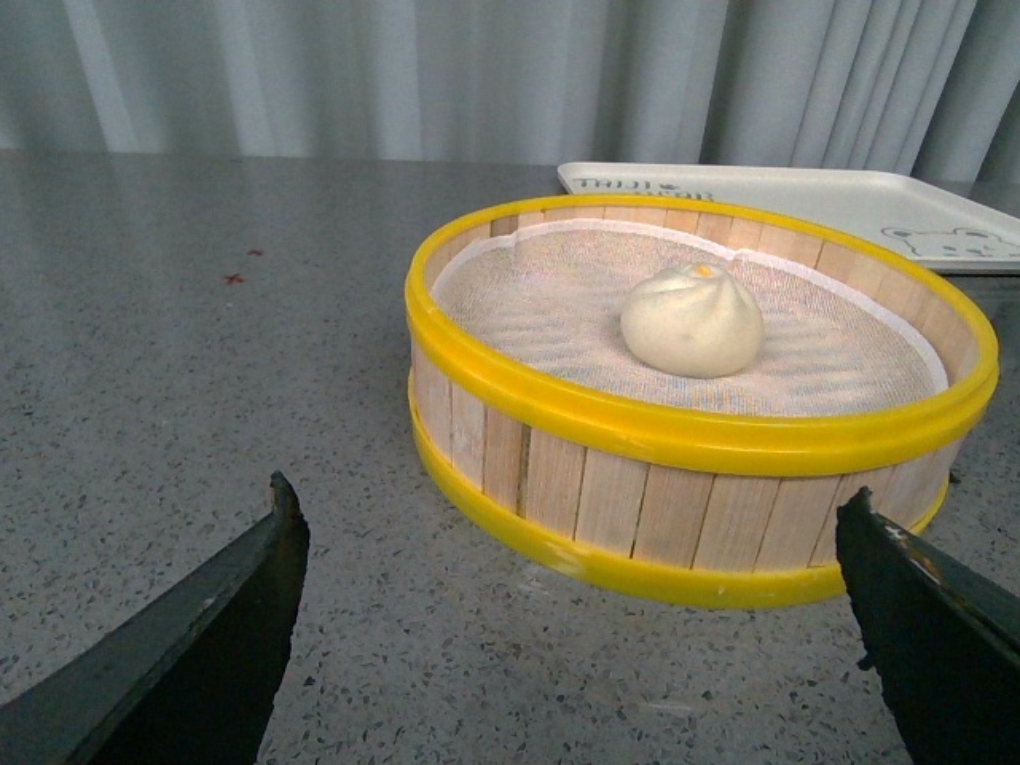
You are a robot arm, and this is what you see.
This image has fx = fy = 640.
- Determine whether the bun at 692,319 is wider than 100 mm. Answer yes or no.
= No
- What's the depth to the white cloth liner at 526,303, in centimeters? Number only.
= 30.9
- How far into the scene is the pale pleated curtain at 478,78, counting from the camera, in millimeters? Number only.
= 685
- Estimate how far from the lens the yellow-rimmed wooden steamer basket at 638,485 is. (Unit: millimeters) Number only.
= 177
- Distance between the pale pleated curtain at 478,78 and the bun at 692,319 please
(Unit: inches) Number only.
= 21.4
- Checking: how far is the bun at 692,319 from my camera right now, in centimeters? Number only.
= 25.0
